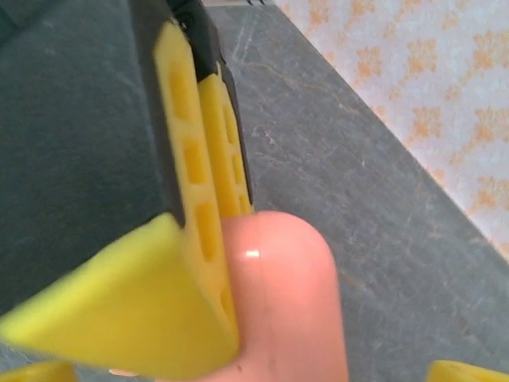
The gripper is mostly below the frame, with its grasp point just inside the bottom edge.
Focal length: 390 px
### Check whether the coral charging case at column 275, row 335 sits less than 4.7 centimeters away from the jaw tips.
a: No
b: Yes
b: Yes

